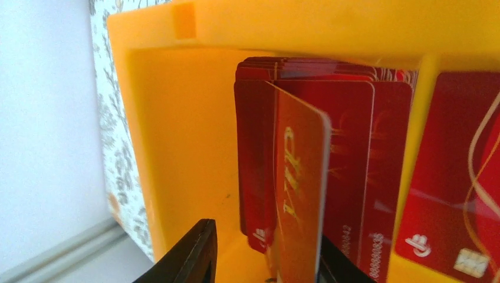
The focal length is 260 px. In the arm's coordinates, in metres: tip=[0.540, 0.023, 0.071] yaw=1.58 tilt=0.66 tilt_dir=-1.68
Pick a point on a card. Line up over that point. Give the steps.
Card: at (450, 224)
Where the gripper would land: (279, 212)
Offset right in the image ≈ 0.057 m
Offset up in the image ≈ -0.003 m
Image right, in the arm's axes = (cos(yaw), sin(yaw)) = (cos(1.58), sin(1.58)) = (-0.009, 1.000)
Image up, in the arm's axes = (-sin(yaw), cos(yaw)) = (-1.000, -0.009)
Move = offset right × image right + offset up × image up = 0.057 × (-0.009, 1.000) + (-0.003) × (-1.000, -0.009) = (0.002, 0.057) m
Target = tip + move = (0.540, 0.023) + (0.002, 0.057) = (0.542, 0.080) m
Distance to move = √(0.002² + 0.057²) = 0.057 m
Lined up already (within 0.02 m)? 0.057 ≥ 0.02, so no
